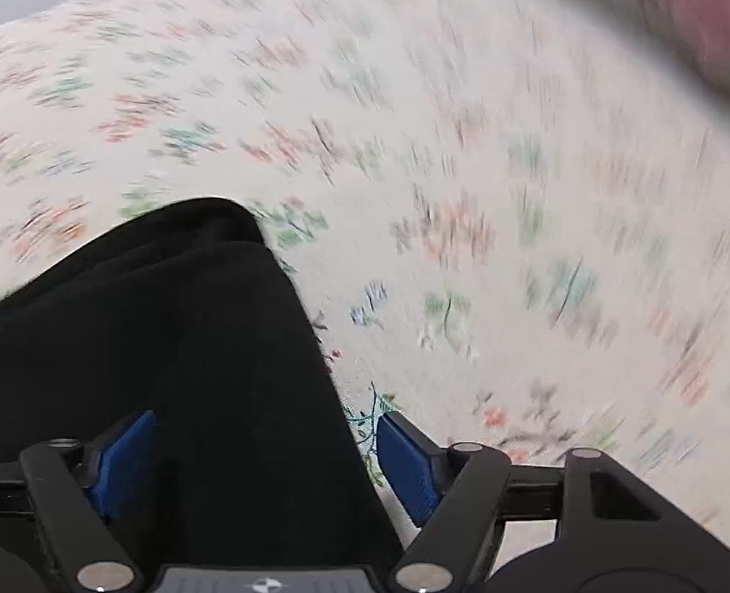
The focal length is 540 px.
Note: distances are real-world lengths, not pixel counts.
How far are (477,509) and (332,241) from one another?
173mm

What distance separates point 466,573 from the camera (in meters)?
0.064

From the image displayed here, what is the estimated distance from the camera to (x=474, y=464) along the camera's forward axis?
98mm

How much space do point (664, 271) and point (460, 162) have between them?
128mm

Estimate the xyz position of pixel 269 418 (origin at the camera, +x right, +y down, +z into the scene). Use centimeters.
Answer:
(-2.9, 3.8, 16.4)

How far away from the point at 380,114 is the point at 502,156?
0.076 m

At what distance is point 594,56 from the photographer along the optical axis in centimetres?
42.5

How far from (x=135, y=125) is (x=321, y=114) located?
108 millimetres

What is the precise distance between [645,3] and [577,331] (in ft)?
1.463

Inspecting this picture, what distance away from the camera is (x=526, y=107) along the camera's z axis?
0.342 meters

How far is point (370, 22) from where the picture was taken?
15.72 inches

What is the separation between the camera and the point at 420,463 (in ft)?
0.375

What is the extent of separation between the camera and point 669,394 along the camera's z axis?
0.211 meters

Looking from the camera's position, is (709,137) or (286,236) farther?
(709,137)

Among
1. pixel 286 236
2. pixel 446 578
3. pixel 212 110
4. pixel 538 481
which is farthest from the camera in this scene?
pixel 212 110

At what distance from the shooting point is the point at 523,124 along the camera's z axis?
1.070 feet

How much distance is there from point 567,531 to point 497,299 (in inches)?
6.50

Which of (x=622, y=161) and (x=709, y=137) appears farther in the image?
(x=709, y=137)

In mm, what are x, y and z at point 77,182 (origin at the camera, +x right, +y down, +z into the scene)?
(-145, -60, 245)

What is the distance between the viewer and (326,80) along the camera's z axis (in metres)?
0.329

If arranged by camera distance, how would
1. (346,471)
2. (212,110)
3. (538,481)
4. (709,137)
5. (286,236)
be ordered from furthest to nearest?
(709,137), (212,110), (286,236), (346,471), (538,481)

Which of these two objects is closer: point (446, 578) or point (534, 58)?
point (446, 578)

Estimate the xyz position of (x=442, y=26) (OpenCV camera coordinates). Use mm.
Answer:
(73, -225, 413)
